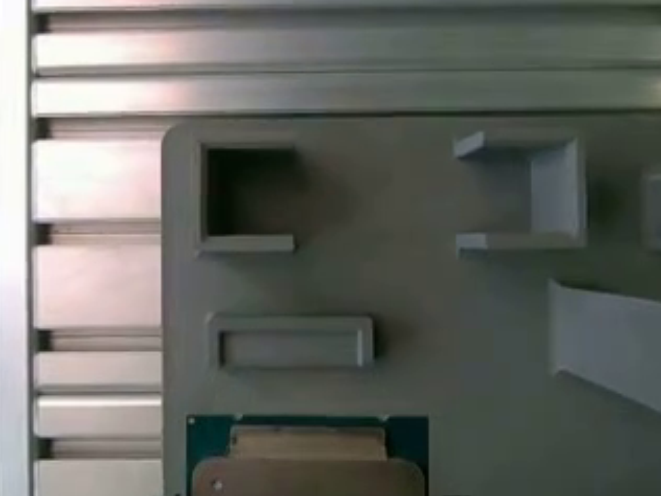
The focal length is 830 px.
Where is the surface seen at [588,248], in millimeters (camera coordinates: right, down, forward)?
(93, 0, 312)

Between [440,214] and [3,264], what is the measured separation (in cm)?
16.3

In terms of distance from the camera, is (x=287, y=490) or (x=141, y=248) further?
(x=141, y=248)

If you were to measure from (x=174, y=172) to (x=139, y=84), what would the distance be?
0.04m

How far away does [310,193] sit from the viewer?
30.4 centimetres

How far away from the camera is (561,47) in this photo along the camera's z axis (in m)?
0.32

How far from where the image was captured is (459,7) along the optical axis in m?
0.31

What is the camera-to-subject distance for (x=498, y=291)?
310 millimetres

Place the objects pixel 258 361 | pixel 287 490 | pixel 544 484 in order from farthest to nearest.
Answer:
pixel 544 484 > pixel 258 361 > pixel 287 490

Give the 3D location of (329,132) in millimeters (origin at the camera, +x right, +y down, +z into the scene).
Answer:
(-1, -42, 304)

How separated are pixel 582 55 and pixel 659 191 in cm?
5.8

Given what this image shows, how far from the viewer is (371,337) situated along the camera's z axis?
0.962 feet

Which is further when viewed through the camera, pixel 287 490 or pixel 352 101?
pixel 352 101

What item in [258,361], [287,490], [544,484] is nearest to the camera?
[287,490]

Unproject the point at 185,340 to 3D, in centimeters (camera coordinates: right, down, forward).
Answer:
(-5.3, 3.3, 30.0)

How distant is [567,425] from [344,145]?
13.0 cm

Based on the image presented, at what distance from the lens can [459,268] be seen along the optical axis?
30.9 cm

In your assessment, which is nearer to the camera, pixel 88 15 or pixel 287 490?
pixel 287 490

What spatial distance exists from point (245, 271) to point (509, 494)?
0.410 feet

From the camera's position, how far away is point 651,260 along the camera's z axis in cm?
31.4

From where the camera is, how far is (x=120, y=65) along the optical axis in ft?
1.00

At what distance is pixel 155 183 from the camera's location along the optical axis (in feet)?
1.00

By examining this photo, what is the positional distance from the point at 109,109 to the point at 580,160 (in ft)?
0.55
